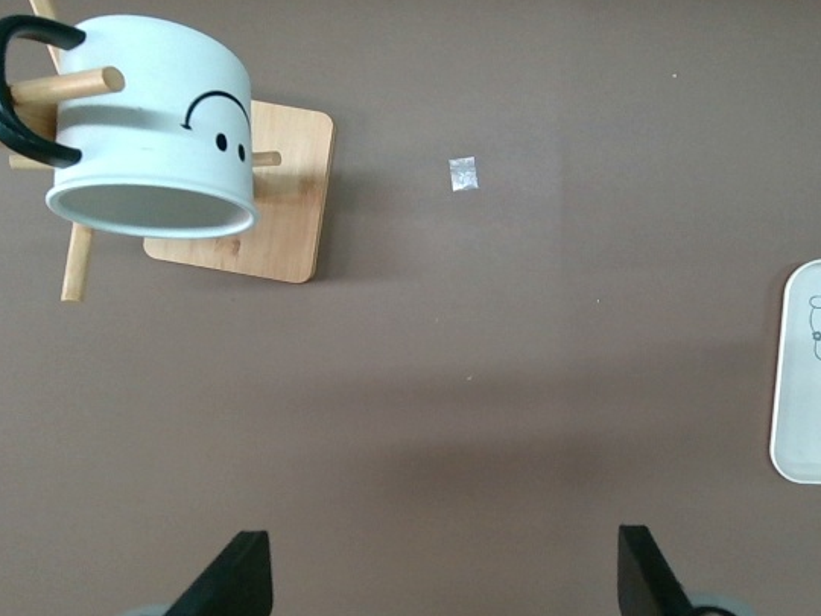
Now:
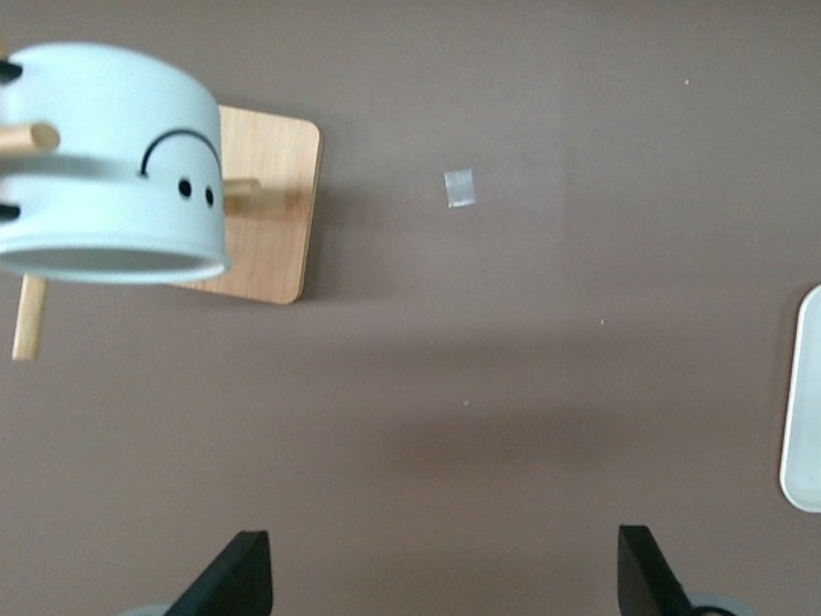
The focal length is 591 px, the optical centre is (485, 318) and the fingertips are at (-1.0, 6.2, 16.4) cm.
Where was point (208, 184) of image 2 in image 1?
[241, 142]
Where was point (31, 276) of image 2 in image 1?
[79, 225]
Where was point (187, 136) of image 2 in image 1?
[224, 97]
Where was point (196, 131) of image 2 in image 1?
[232, 95]
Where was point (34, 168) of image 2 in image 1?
[93, 118]
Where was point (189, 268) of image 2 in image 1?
[219, 224]
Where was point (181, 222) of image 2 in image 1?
[218, 171]
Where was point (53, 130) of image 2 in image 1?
[120, 73]
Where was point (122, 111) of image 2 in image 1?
[170, 73]
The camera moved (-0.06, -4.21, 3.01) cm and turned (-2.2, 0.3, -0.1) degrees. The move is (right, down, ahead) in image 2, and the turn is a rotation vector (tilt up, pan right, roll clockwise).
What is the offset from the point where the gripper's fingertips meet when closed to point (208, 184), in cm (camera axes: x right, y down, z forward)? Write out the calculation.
Same point in image 1: (241, 142)
Lens distortion: small
Corrected for the turn = (241, 142) rotated by (2.2, -0.3, 0.1) degrees = (235, 116)
Parallax in y = 116 − 184 = -68 px
Pixels from centre = 116 − 318 = -202 px
Depth = (focal length × move down − pixels from centre × move ahead) ÷ parallax = (591 × (-4.21) − (-202) × 3.01) ÷ (-68) = (-2488.11 − (-608.02)) ÷ (-68) = -1880.09 ÷ (-68) = 27.6 cm
Right of the camera = (x − centre x) × depth ÷ focal length = (208 − 485) × 27.6 ÷ 591 = -12.9 cm
Down from the camera = (y − centre y) × depth ÷ focal length = (184 − 318) × 27.6 ÷ 591 = -6.3 cm
Offset = (right, down, depth) − fingertips = (-12.9, -6.3, 27.6) − (-1.0, 6.2, 16.4) = (-11.9, -12.5, 11.2) cm
Between the fingers? no
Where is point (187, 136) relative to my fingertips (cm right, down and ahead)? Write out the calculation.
Same point in image 1: (224, 97)
Lens distortion: small
Corrected for the turn = (224, 97) rotated by (2.2, -0.3, 0.1) degrees = (217, 70)
Parallax in y = 70 − 136 = -66 px
Pixels from centre = 70 − 318 = -248 px
Depth = (focal length × move down − pixels from centre × move ahead) ÷ parallax = (591 × (-4.21) − (-248) × 3.01) ÷ (-66) = (-2488.11 − (-746.48)) ÷ (-66) = -1741.63 ÷ (-66) = 26.4 cm
Right of the camera = (x − centre x) × depth ÷ focal length = (187 − 485) × 26.4 ÷ 591 = -13.3 cm
Down from the camera = (y − centre y) × depth ÷ focal length = (136 − 318) × 26.4 ÷ 591 = -8.1 cm
Offset = (right, down, depth) − fingertips = (-13.3, -8.1, 26.4) − (-1.0, 6.2, 16.4) = (-12.3, -14.3, 10.0) cm
Between the fingers? no
